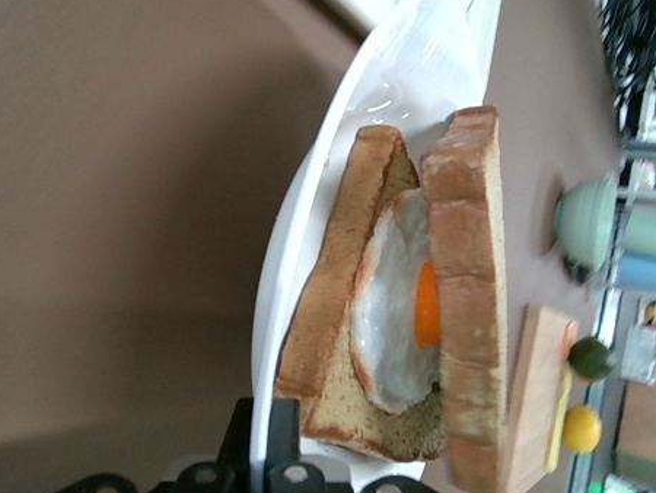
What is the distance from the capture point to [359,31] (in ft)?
0.89

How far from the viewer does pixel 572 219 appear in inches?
28.93

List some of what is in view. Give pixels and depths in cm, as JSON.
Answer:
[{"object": "fried egg", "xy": [401, 299], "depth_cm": 19.4}]

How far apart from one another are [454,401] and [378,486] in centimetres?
8.0

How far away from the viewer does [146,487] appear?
19.6cm

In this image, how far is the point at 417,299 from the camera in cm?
19.5

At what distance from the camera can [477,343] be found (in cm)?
17.9

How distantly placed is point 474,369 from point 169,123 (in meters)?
0.13

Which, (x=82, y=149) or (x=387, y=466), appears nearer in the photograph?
(x=82, y=149)

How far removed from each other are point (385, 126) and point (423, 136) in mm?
27

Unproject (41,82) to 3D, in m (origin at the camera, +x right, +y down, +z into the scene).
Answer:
(-0.075, -0.043, 0.142)

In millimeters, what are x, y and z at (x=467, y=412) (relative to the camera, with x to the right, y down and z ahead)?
(45, 53, 188)

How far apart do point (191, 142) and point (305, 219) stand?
0.08 meters

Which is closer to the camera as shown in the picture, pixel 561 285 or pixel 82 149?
pixel 82 149

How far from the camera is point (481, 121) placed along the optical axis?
21.1cm

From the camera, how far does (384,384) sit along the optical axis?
0.652 feet

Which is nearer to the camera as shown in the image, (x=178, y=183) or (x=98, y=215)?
(x=98, y=215)

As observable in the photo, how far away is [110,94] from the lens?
0.16 meters
